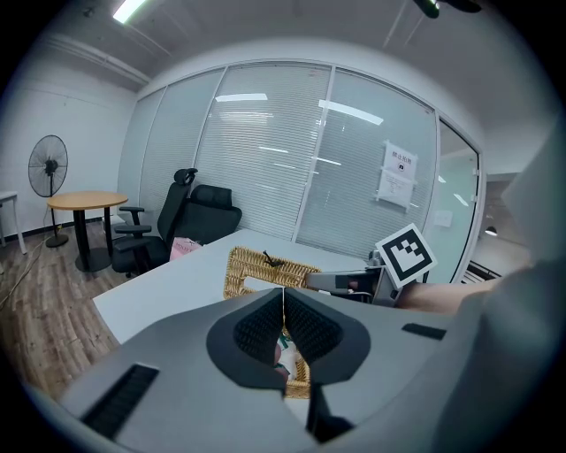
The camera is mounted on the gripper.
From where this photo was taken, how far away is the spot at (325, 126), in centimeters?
86.8 centimeters

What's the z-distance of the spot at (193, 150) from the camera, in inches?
41.5 inches

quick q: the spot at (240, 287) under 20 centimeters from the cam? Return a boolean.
False

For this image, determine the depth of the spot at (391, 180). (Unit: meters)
0.835 meters

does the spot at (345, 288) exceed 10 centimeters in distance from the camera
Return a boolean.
True

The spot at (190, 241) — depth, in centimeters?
78.8 centimeters

